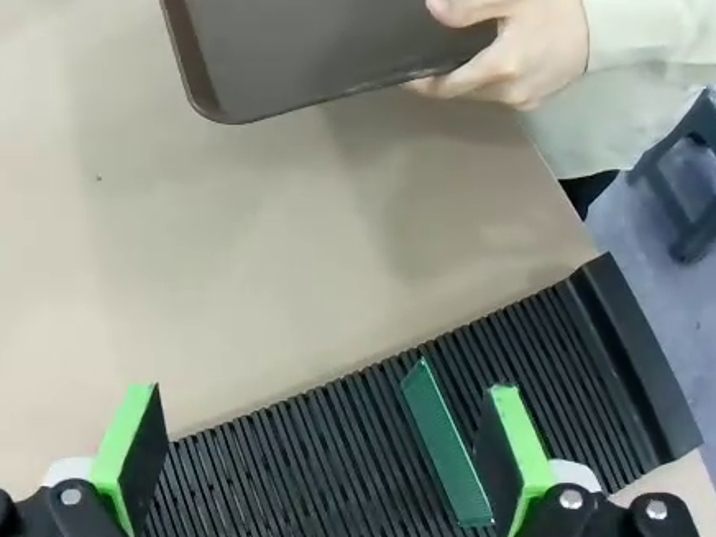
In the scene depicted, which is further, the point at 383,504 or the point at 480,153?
the point at 480,153

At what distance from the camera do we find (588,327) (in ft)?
1.534

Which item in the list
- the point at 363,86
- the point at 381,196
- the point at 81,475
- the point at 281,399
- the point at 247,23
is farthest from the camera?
the point at 381,196

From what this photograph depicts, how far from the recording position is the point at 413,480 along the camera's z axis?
0.431 m

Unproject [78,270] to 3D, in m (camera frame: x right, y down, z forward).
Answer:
(-0.268, 0.004, 0.522)

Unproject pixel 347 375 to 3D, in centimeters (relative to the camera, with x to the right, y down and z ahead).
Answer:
(-0.8, 8.8, 48.1)

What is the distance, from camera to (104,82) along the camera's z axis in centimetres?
59.9

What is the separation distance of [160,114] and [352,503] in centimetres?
42.6

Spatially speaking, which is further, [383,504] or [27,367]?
[27,367]

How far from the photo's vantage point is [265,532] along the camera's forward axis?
0.418m

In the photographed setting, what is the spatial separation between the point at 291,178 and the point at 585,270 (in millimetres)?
277

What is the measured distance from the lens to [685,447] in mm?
403

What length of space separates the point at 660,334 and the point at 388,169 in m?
1.091

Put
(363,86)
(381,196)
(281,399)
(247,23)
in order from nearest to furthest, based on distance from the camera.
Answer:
(363,86)
(247,23)
(281,399)
(381,196)

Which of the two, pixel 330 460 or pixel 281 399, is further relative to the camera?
pixel 281 399

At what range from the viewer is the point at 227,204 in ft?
1.770

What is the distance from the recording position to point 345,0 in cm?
41.8

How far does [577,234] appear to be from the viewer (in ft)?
1.691

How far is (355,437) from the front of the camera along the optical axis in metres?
0.443

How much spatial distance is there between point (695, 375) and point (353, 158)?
1.174 metres

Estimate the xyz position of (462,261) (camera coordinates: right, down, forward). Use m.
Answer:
(0.092, -0.005, 0.512)

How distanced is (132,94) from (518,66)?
43.2 centimetres
